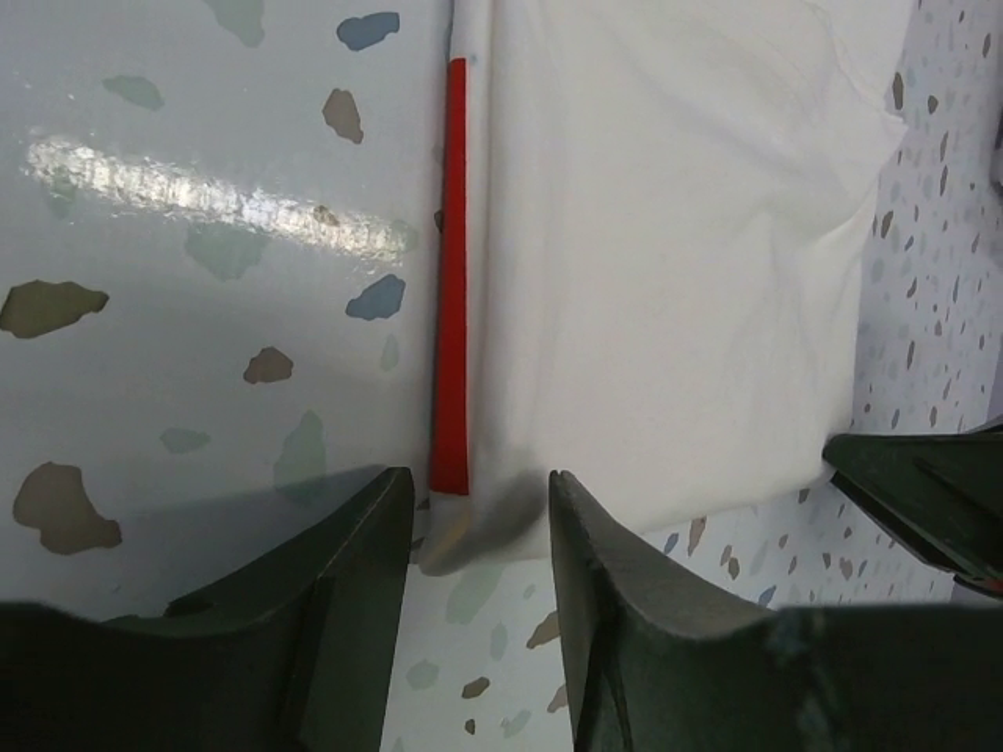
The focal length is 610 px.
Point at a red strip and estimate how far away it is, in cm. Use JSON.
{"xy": [450, 282], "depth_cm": 14.7}
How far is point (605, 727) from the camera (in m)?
0.065
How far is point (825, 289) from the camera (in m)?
0.267
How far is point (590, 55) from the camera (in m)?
0.159
